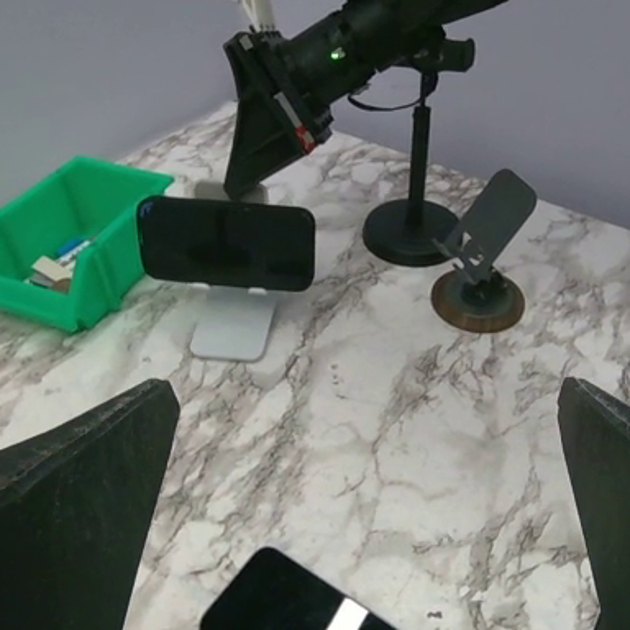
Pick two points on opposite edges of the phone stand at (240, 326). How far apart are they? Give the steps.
Real size ≈ 6.7 cm
Opposite edges: (202, 317), (268, 333)
Size in the image = sqrt((268 - 202)^2 + (333 - 317)^2) = 68 px
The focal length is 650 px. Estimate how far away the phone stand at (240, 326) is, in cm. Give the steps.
Distance = focal length * real size / size in the image = 650 * 6.7 / 68 = 64.0 cm
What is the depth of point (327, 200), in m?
0.773
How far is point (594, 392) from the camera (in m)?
0.130
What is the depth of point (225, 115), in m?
0.928
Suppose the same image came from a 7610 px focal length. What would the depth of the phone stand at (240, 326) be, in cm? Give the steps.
Distance = focal length * real size / size in the image = 7610 * 6.7 / 68 = 749.8 cm
